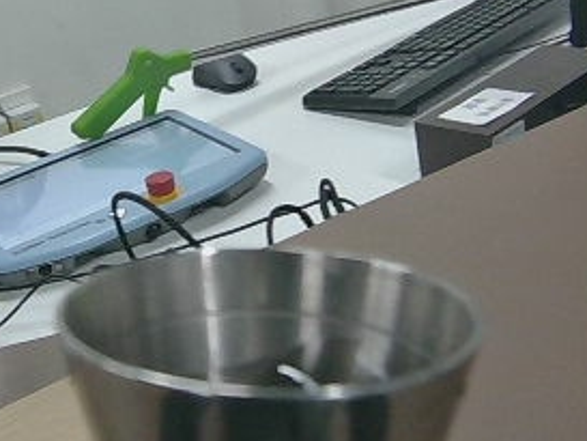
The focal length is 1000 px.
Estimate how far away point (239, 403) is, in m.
0.17
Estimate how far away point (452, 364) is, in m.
0.19
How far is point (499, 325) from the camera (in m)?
0.54
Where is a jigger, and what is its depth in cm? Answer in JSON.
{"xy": [269, 392], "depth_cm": 16.7}
